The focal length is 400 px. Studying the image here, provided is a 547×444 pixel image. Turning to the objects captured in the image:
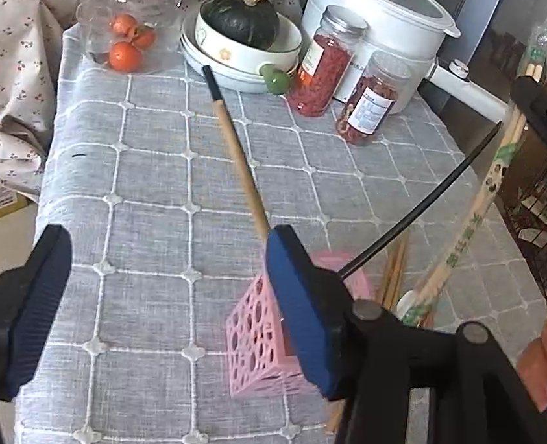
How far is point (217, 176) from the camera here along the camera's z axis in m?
0.403

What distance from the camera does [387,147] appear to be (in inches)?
21.67

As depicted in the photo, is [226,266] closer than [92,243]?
No

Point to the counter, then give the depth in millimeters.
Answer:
(159,179), 371 millimeters

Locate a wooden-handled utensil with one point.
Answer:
(237, 153)

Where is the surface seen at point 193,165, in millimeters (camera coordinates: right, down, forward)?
(-81, -57, 398)

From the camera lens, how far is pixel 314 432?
0.928 ft

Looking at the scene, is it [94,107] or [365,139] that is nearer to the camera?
[94,107]

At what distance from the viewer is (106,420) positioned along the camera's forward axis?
0.762ft

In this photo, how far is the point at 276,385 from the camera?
26.4 centimetres

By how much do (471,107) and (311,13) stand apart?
0.302 meters

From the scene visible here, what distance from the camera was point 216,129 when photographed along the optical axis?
1.455ft

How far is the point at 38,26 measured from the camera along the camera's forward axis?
40.0 centimetres

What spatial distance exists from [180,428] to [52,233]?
0.683 ft

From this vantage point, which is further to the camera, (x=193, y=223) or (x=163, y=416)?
(x=193, y=223)

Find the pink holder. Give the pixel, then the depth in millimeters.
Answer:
(260,338), 236 millimeters

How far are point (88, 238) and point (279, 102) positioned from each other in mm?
326

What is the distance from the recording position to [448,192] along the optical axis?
537 millimetres

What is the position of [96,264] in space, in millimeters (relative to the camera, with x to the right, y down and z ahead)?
(-138, 38, 297)

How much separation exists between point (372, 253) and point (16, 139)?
0.519 m
